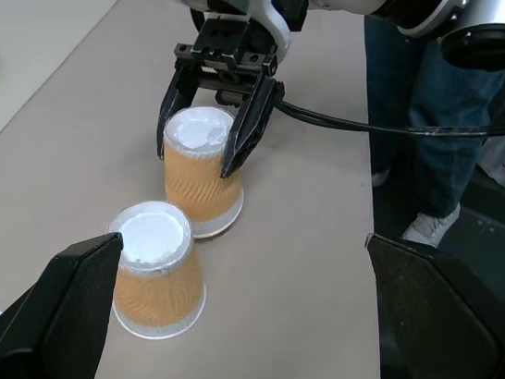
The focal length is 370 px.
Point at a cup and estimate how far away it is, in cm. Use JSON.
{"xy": [195, 136], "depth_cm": 25.2}
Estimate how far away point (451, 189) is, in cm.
99.2
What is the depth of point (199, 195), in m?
0.27
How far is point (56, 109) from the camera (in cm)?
41.1
